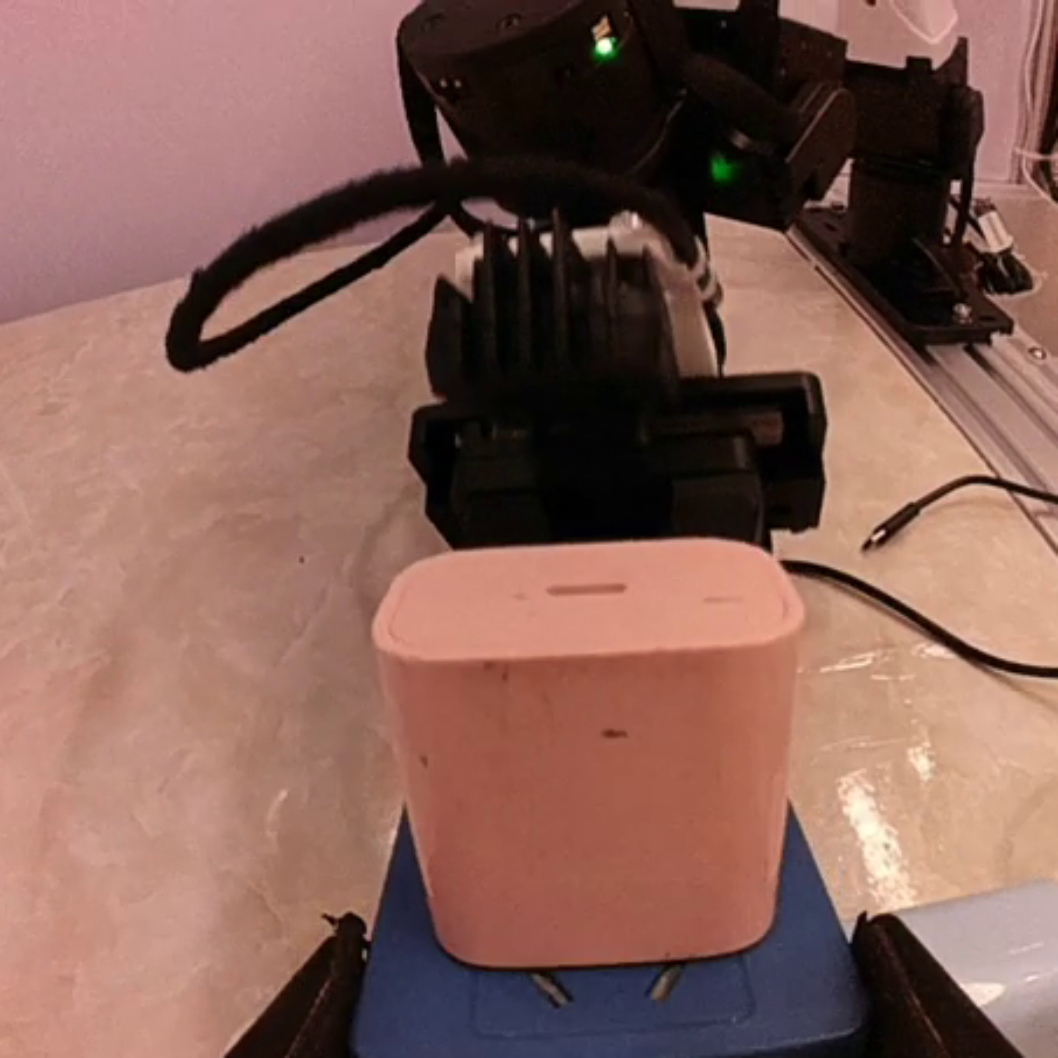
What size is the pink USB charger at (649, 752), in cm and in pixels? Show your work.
Real size ≈ 3.8 cm
Edges: (399, 765), (787, 746)
Size in pixels = √((787 − 399)² + (765 − 746)²) = 388 px
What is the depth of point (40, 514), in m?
0.32
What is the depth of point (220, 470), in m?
0.34
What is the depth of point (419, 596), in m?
0.08
